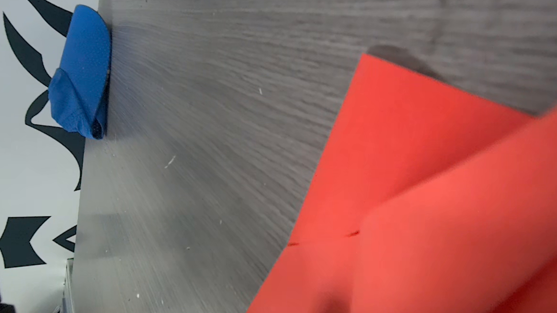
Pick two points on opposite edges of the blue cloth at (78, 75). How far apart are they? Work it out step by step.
Physical size ≈ 15.2 cm
Edge pixels: (75, 132), (83, 5)
Size in the image = sqrt((83 - 75)^2 + (132 - 5)^2) = 127 px
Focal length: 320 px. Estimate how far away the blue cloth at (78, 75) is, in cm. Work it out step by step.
Distance = focal length * physical size / size in the image = 320 * 15.2 / 127 = 38.3 cm
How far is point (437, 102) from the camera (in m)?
0.074
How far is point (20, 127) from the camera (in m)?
0.551
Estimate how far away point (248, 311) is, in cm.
12.1
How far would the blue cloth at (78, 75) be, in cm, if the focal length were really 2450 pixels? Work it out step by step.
Distance = focal length * physical size / size in the image = 2450 * 15.2 / 127 = 293.2 cm
